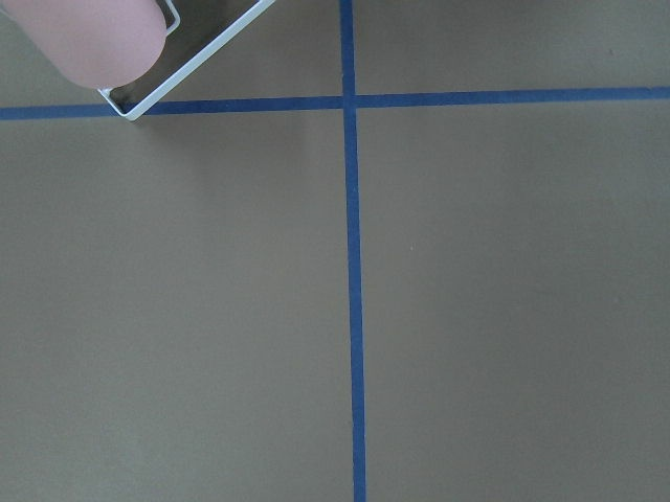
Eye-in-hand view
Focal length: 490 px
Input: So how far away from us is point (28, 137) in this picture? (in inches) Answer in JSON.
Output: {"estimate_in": 14.9}
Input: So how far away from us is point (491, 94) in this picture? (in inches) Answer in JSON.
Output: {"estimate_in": 14.9}
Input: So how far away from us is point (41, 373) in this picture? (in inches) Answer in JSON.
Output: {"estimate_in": 15.1}
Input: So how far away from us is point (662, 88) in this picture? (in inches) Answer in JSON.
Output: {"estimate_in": 14.8}
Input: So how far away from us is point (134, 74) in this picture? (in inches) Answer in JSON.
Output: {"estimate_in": 12.2}
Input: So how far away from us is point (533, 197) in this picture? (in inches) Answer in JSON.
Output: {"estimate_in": 14.9}
